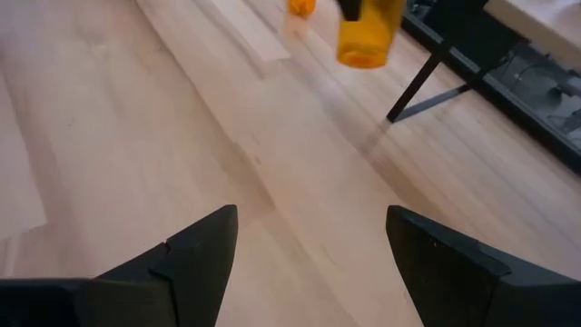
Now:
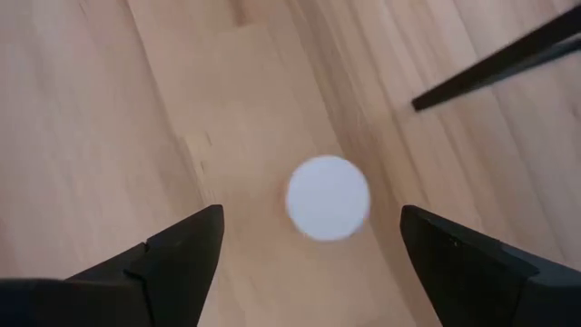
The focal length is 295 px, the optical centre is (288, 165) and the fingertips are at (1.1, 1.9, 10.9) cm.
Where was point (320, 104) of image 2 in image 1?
[330, 122]
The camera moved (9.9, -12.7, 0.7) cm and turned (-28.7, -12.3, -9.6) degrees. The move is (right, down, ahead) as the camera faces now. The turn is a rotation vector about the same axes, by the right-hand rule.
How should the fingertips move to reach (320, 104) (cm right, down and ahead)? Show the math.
Match in image 1: (330, 122)
Lens distortion: small
Corrected for the turn = (330, 122) rotated by (28.7, 12.3, 9.6) degrees = (442, -49)
Parallax in y = -49 − 104 = -153 px
Pixels from centre = -49 − 165 = -214 px
Depth = (focal length × move down − pixels from centre × move ahead) / parallax = (295 × (-12.7) − (-214) × 0.7) / (-153) = (-3746.5 − (-149.8)) / (-153) = -3596.7 / (-153) = 23.5 cm
Right of the camera = (x − centre x) × depth / focal length = (320 − 288) × 23.5 / 295 = 2.5 cm
Down from the camera = (y − centre y) × depth / focal length = (104 − 165) × 23.5 / 295 = -4.9 cm
From the fingertips = (right, down, depth) − fingertips = (2.5, -4.9, 23.5) − (1.1, 1.9, 10.9) = (1.4, -6.8, 12.6) cm
Would the fingertips close on that exact spot? no
